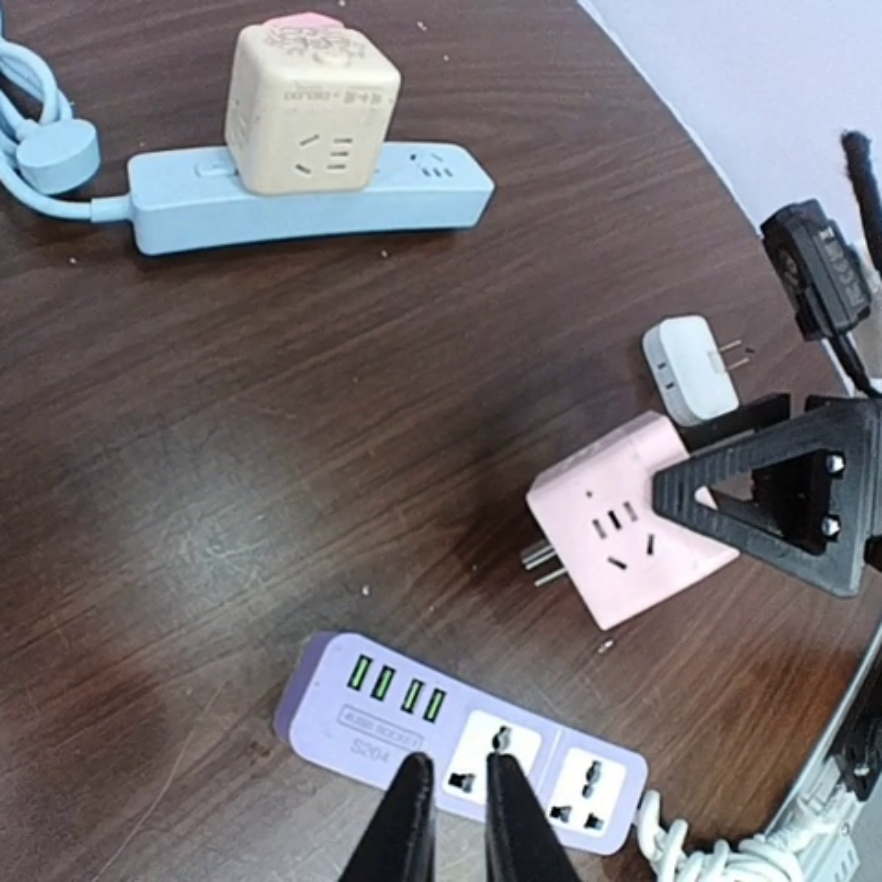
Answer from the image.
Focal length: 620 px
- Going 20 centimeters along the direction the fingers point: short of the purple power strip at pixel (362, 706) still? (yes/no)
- No.
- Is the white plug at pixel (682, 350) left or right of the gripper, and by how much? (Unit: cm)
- About 13.2 centimeters right.
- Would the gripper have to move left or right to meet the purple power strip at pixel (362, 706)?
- For the purple power strip at pixel (362, 706), it's left.
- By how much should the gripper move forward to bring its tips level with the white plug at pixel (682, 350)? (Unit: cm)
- Roughly 28.4 centimeters.
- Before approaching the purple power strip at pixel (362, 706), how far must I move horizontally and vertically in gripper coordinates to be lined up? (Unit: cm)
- The in-plane displacement from the gripper axis to the purple power strip at pixel (362, 706) amounts to 3.4 centimeters left and 7.6 centimeters down.
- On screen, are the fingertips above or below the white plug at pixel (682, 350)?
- The fingertips appear below the white plug at pixel (682, 350) in the photo.
